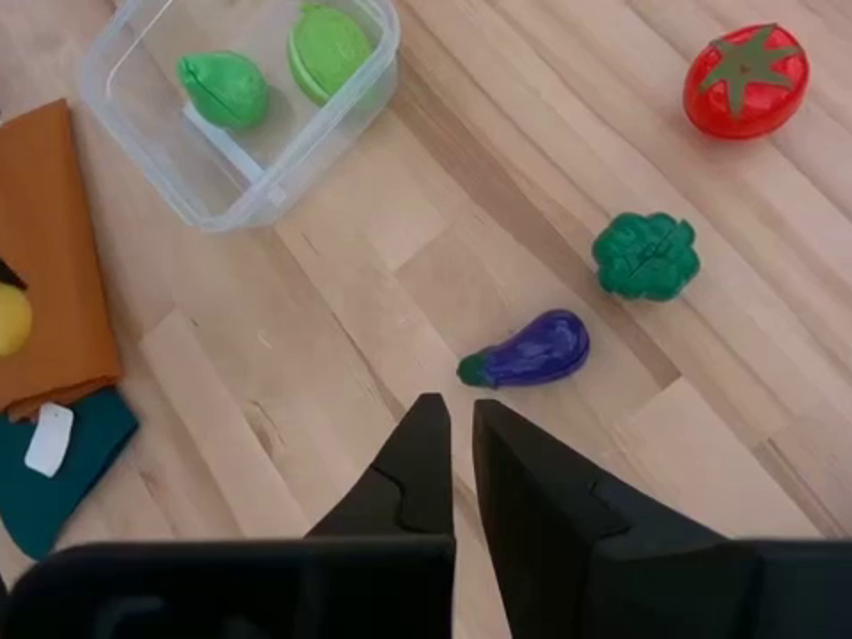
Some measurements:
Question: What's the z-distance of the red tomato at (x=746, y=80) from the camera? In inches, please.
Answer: 10.9 in

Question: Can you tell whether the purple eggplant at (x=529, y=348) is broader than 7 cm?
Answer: no

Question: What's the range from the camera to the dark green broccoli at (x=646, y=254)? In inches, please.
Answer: 10.8 in

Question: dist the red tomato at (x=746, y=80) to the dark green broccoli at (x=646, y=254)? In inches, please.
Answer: 3.8 in

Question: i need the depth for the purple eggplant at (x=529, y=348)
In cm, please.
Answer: 30.8 cm

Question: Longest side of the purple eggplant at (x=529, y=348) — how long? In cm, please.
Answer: 6.3 cm

